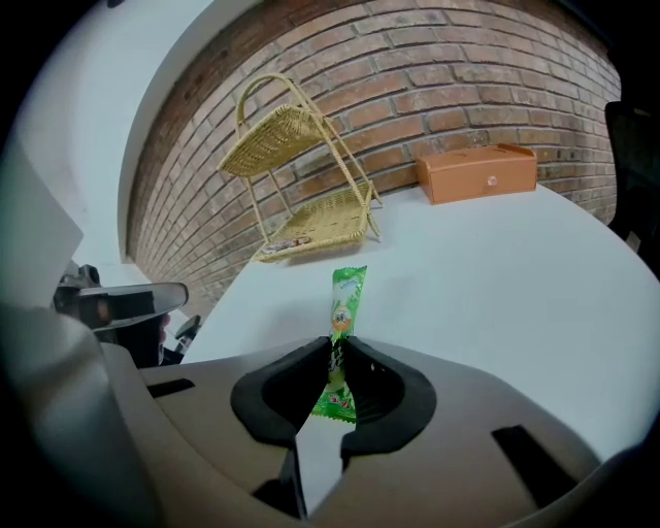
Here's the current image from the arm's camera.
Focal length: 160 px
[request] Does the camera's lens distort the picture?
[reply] Yes, it's a wide fisheye view that makes straight lines look curved and leaves the corners dark.
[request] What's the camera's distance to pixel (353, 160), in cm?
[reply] About 26.9 cm.
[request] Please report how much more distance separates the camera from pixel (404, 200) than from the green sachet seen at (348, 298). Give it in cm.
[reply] About 22.0 cm.
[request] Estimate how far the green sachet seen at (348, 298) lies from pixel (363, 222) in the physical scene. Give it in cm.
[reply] About 12.2 cm.
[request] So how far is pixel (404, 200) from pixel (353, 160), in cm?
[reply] About 15.4 cm.
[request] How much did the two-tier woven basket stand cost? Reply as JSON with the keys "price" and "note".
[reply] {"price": null, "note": "The photo can't show what the stand cost."}
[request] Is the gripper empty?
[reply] No, it's holding something.
